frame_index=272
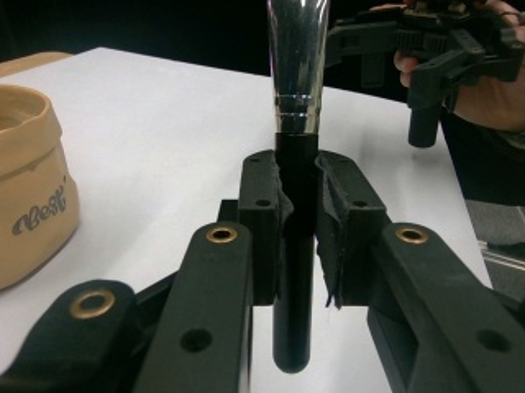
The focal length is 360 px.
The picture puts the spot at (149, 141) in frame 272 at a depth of 0.33 m.
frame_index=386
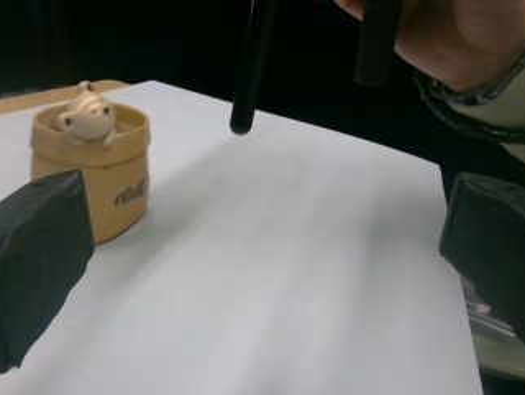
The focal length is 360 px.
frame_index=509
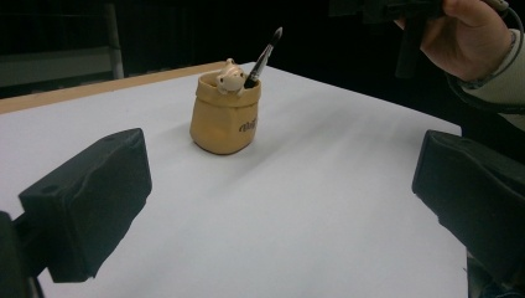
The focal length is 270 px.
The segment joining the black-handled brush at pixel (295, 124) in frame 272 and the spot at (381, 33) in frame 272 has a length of 0.22 m.
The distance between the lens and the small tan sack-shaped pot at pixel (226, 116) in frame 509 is 0.30 m.
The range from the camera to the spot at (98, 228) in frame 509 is 0.06 m.
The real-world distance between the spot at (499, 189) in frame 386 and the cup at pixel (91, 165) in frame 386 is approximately 0.21 m.
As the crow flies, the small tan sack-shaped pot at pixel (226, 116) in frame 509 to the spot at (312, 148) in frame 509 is 0.14 m.
